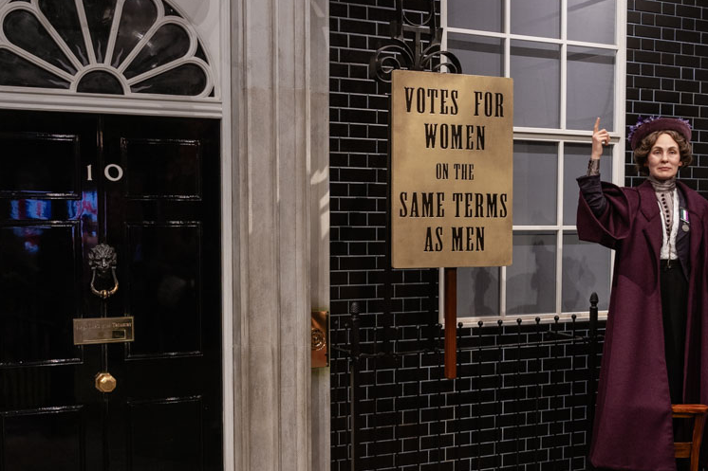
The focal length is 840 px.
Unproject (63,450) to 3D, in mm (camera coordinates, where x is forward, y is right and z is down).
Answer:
(4011, -1411, 1045)

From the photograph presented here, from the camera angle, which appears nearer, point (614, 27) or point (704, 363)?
point (704, 363)

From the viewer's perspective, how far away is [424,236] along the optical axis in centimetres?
411

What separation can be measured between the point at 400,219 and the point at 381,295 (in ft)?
2.75

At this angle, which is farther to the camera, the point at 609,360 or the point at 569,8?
the point at 569,8

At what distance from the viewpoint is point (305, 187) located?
14.2ft

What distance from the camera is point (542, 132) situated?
17.4ft

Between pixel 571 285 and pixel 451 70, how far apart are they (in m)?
1.80

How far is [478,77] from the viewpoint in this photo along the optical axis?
425 cm

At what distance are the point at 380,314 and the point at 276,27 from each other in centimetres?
168

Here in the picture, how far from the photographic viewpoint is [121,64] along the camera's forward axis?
412 centimetres

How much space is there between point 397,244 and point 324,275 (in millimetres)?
628

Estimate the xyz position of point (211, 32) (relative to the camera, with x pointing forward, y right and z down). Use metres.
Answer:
(4.35, -0.74, -1.05)

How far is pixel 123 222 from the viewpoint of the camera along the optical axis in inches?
163

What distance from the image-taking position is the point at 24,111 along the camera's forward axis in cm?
394

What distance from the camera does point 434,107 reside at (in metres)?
4.13

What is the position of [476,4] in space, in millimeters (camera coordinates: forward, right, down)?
(5110, 742, -1398)

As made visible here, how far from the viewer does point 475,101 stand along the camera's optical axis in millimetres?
4245

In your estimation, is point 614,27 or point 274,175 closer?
point 274,175

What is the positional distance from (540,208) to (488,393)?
123 centimetres

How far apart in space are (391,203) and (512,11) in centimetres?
190
